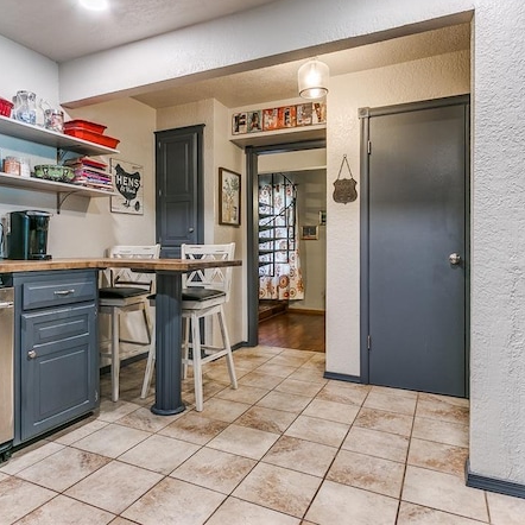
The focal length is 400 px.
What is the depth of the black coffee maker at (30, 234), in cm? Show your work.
Edges: (28, 209), (28, 260)
Physical span ≈ 30.2 cm
Apparent span = 260 - 209 = 51 px
Depth = focal length · physical span / apparent span = 400 · 30.2 / 51 = 236.9 cm
